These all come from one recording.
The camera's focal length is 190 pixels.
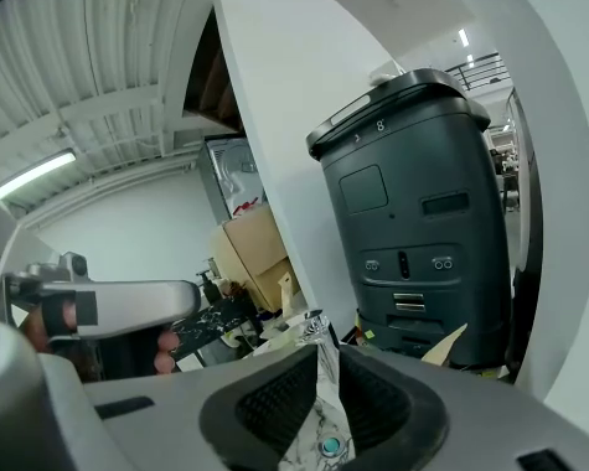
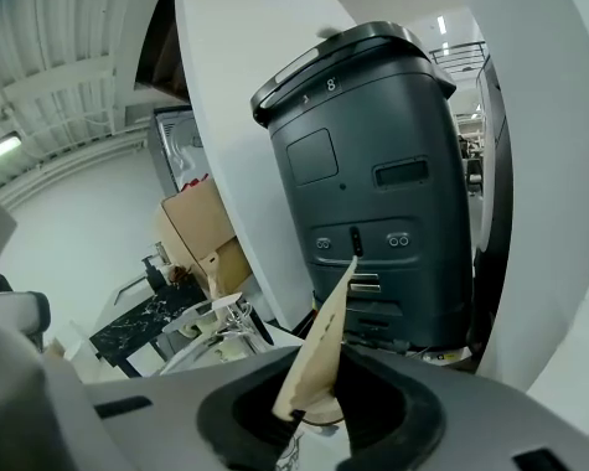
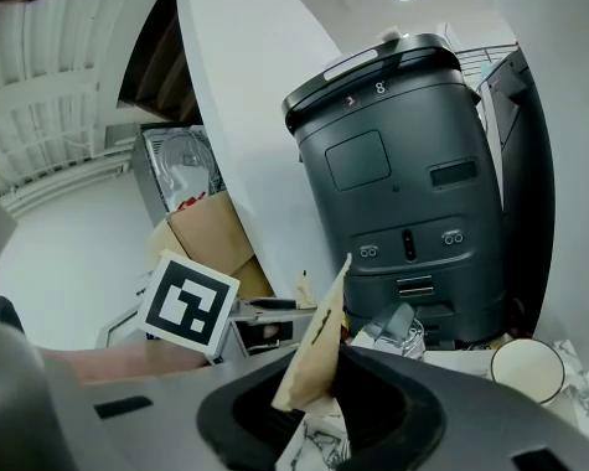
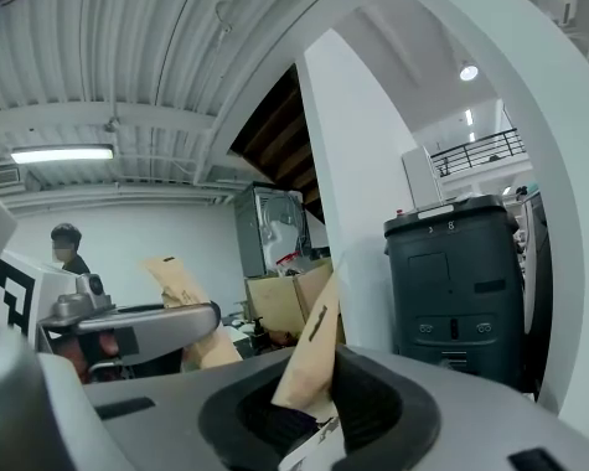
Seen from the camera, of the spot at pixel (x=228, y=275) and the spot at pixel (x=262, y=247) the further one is the spot at pixel (x=228, y=275).
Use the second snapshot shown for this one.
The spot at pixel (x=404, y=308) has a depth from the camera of 46.4 centimeters.
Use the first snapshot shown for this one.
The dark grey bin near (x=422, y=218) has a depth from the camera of 42.0 centimeters.
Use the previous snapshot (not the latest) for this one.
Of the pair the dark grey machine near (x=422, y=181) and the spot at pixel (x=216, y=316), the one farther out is the dark grey machine near (x=422, y=181).
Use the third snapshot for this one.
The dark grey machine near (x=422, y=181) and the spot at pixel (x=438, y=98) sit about 20.5 centimeters from each other.
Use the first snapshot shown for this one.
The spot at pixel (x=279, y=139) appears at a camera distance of 79.7 centimeters.
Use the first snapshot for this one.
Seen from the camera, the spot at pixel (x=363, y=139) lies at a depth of 48.6 centimeters.
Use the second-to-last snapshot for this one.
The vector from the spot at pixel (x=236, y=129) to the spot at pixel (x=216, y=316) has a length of 64.2 centimeters.
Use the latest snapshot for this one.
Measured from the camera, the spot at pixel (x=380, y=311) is 89.9 centimeters away.
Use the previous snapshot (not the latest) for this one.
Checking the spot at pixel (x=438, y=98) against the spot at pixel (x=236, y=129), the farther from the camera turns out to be the spot at pixel (x=236, y=129).
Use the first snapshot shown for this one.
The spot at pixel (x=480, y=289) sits 33.6 centimeters from the camera.
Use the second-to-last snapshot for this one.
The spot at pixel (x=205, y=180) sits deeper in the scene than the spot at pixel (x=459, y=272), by 101.4 centimeters.
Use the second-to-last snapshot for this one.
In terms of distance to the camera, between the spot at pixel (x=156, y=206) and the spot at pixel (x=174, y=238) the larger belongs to the spot at pixel (x=156, y=206).
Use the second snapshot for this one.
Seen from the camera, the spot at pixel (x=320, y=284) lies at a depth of 67.3 centimeters.
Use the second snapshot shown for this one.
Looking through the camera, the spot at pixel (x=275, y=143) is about 57.9 centimeters away.
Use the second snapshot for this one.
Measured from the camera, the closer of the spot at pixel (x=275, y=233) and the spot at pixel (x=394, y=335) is the spot at pixel (x=394, y=335).
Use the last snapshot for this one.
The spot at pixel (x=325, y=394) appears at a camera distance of 8.5 centimeters.
